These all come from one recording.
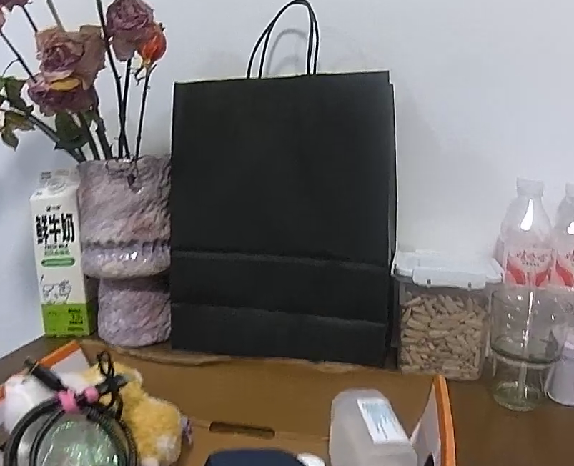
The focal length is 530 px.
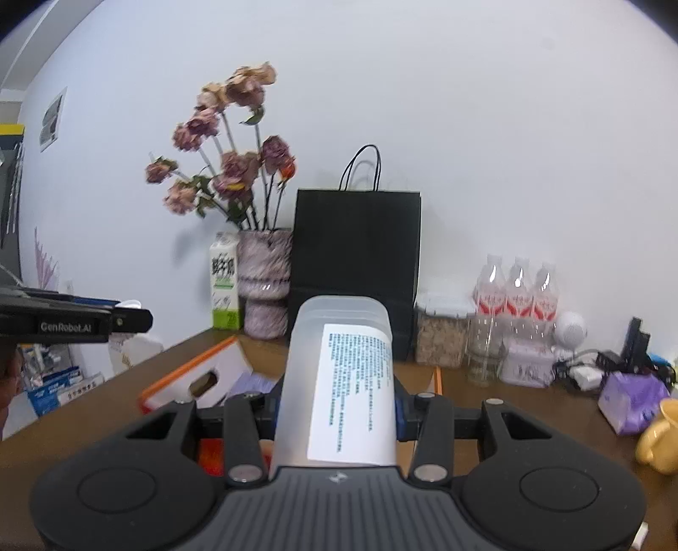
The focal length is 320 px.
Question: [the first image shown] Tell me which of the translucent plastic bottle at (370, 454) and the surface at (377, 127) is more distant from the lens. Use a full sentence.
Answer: Of the translucent plastic bottle at (370, 454) and the surface at (377, 127), the camera is farther from the surface at (377, 127).

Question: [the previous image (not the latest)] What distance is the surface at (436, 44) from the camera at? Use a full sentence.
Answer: The camera is separated from the surface at (436, 44) by 0.62 m.

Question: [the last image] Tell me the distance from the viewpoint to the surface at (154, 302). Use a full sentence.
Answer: The surface at (154, 302) has a depth from the camera of 0.97 m.

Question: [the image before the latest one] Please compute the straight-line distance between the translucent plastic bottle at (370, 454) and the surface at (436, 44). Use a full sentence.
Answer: Measured point to point, the translucent plastic bottle at (370, 454) and the surface at (436, 44) are 0.51 m apart.

